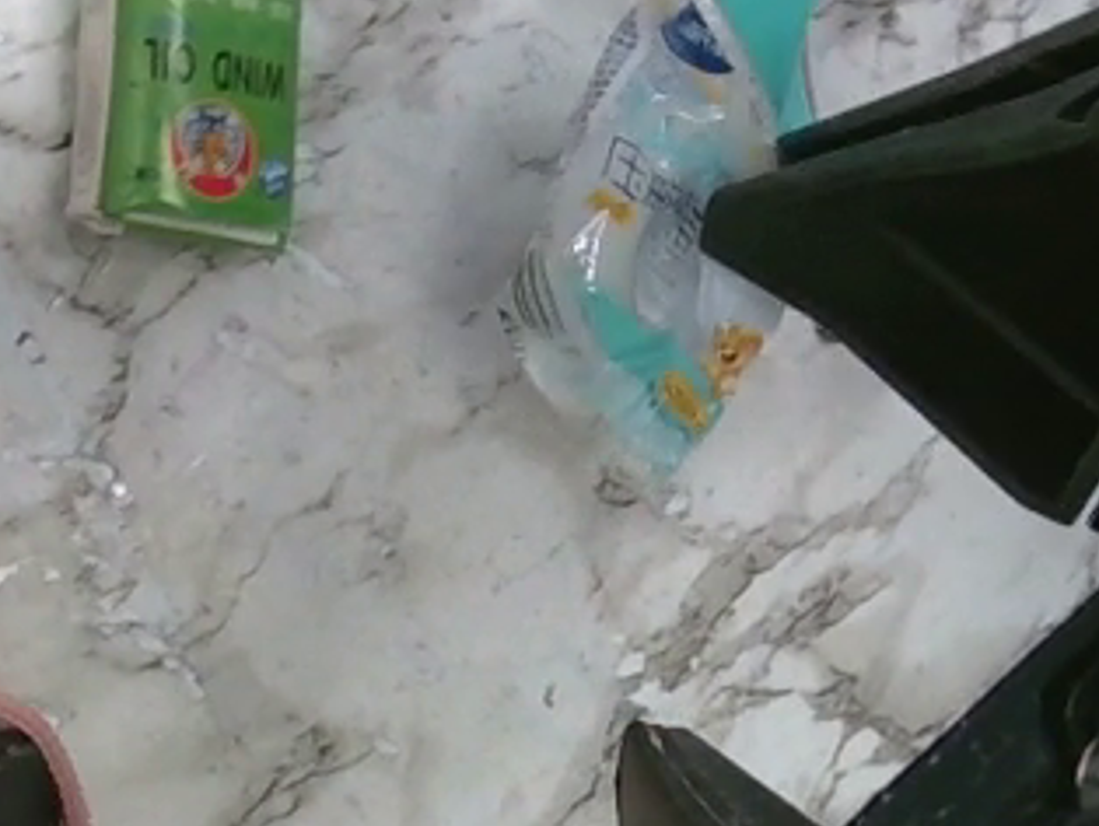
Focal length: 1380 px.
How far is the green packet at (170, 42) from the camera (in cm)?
21.4
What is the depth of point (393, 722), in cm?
27.8
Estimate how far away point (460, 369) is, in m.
0.274
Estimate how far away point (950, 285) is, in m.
0.209
